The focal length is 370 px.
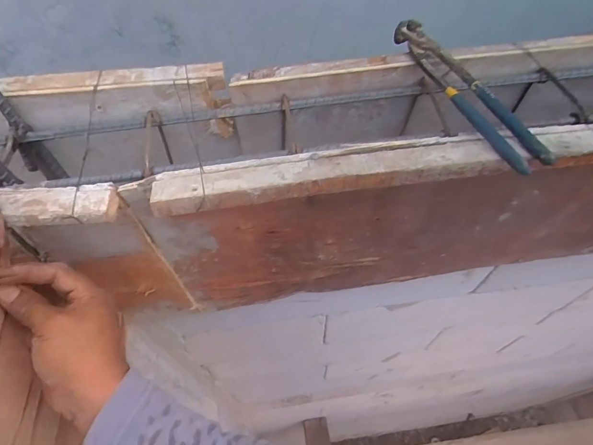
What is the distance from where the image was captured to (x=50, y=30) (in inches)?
39.34

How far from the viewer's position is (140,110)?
40.9 centimetres

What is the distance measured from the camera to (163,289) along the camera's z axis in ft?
1.625

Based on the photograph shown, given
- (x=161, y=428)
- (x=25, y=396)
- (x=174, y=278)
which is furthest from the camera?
(x=174, y=278)

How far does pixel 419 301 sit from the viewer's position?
758 millimetres

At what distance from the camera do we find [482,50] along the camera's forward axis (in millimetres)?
417

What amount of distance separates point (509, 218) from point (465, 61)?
21.6cm

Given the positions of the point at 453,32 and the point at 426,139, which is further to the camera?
the point at 453,32

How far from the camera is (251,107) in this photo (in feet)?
1.328

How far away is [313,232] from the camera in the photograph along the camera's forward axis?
445 mm

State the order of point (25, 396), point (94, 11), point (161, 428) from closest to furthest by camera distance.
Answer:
point (161, 428), point (25, 396), point (94, 11)

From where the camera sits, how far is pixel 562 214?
482mm

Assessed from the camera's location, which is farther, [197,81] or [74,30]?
[74,30]

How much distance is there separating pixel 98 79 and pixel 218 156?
0.155 m

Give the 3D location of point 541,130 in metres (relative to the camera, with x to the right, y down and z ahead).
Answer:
(0.243, -0.091, 0.362)

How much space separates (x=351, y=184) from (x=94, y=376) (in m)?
0.268

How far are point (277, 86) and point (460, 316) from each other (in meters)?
0.806

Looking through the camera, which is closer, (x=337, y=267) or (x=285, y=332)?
(x=337, y=267)

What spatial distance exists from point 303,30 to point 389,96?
0.742m

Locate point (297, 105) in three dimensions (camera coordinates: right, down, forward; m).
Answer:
(0.002, -0.132, 0.412)

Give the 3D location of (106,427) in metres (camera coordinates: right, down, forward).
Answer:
(-0.153, 0.165, 0.294)

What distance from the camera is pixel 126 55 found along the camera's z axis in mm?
1081

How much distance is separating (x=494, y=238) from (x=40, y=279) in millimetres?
563
